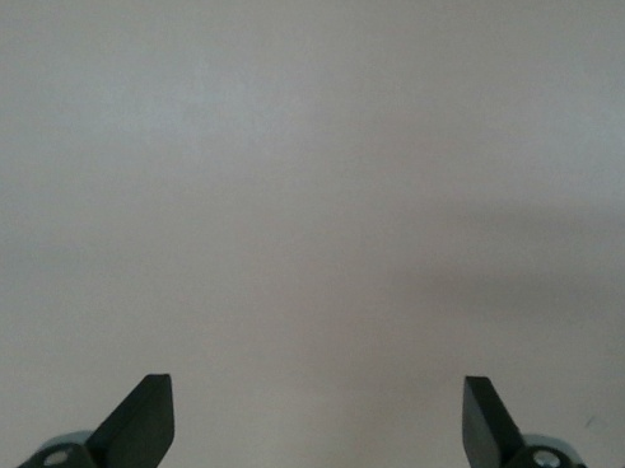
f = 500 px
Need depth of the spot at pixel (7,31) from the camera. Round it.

63 centimeters

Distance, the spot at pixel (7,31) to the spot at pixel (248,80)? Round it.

31 centimeters

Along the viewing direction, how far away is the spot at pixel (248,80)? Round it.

61 centimeters

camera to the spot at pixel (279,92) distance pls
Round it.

61 centimeters

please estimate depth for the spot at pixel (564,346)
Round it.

62 centimeters

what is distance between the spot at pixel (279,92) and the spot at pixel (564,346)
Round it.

49 centimeters

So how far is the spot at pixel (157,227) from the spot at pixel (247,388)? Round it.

24 centimeters

